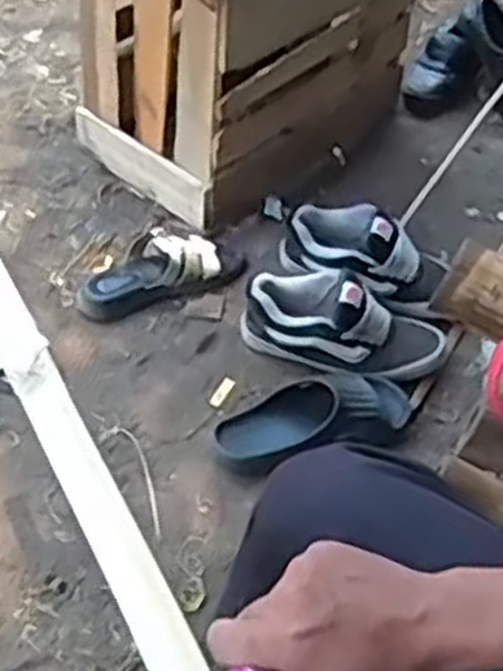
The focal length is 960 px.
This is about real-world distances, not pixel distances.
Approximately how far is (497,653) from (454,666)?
0.021 m

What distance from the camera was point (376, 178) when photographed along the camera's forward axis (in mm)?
1690

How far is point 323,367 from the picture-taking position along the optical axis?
129.6 cm

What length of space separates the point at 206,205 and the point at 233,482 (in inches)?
18.36

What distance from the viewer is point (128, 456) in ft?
4.017

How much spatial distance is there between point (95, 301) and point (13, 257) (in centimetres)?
18.4

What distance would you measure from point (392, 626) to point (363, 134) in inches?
51.83

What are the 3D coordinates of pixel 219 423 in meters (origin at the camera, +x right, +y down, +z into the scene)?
(-0.042, 0.114, 1.234)

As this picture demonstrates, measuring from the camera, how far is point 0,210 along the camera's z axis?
1517 mm

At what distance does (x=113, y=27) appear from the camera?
1.453 m

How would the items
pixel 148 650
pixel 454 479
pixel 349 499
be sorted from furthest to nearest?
pixel 454 479
pixel 349 499
pixel 148 650

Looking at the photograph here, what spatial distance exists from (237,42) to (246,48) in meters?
0.023

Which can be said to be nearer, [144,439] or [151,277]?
[144,439]

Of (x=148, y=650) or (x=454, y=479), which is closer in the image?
(x=148, y=650)

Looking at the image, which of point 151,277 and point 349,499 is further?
point 151,277

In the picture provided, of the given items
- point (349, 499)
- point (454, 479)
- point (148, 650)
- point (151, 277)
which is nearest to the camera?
point (148, 650)

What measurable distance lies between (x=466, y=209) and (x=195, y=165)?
1.473 feet

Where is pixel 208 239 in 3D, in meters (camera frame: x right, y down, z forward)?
(-0.066, -0.142, 1.442)

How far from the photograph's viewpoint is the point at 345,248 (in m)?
1.360

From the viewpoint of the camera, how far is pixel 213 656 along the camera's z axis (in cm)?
48.0

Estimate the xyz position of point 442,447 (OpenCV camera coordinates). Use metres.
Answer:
(0.248, 0.147, 1.275)

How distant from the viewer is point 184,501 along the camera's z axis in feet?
3.894

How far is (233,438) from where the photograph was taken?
1202 millimetres
